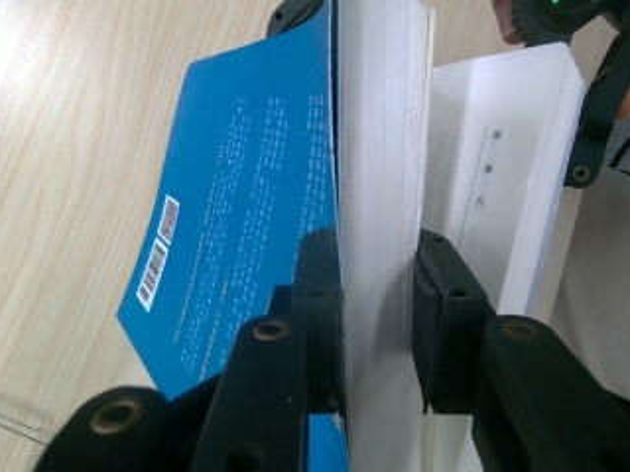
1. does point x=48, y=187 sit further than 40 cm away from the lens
No
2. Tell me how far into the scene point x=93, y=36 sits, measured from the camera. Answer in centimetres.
Roughly 34.9 cm
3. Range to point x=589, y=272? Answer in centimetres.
Roughly 33.7 cm
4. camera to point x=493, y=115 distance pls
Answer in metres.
Roughly 0.134 m
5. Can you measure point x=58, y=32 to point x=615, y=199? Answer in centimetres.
Roughly 47.6 cm
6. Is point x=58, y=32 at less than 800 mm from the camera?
Yes
